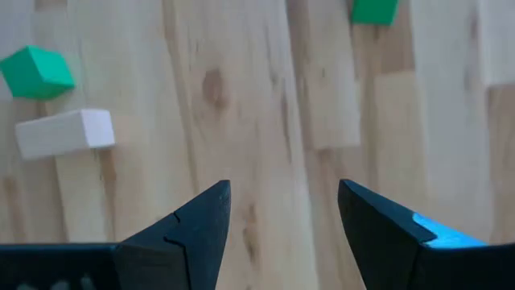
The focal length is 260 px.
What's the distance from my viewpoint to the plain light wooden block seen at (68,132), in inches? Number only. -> 7.7
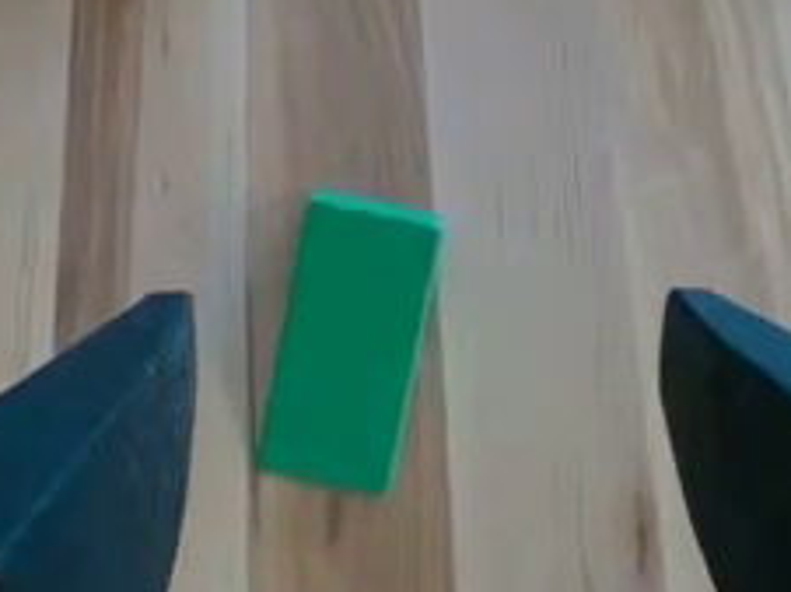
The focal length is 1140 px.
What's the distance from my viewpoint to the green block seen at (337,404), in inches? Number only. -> 9.7
